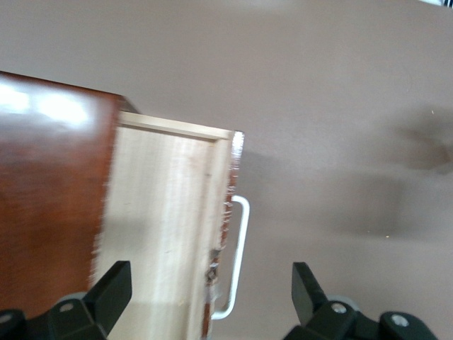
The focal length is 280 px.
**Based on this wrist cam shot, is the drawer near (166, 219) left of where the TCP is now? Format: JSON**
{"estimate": true}

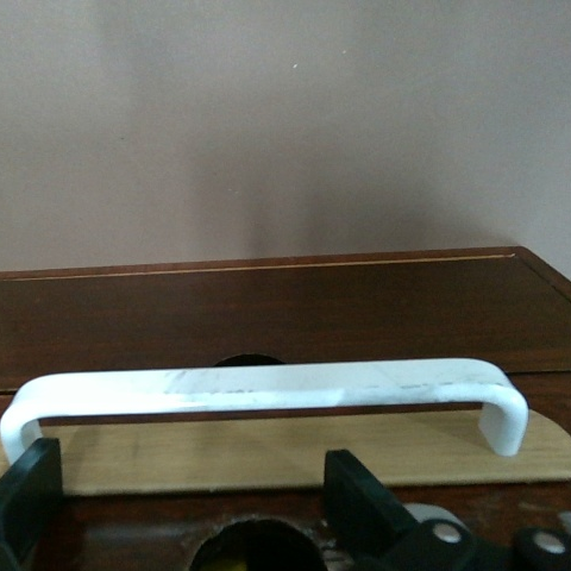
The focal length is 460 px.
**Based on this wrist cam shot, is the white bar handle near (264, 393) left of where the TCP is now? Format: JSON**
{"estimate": false}

